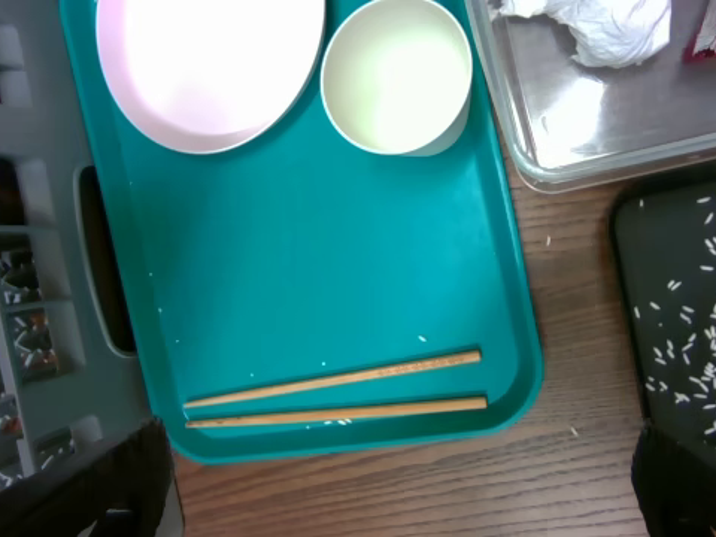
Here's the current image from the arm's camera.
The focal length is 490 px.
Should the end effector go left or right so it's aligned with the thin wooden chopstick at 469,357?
Right.
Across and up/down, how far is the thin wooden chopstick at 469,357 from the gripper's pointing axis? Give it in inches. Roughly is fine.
2 in right and 5 in down.
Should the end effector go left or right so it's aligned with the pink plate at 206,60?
Left.
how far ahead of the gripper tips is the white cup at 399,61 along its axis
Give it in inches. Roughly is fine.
About 7 in.
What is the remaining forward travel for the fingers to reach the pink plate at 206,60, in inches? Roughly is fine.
About 12 in.
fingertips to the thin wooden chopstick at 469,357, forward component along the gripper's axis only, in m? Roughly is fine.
About 0.20 m.
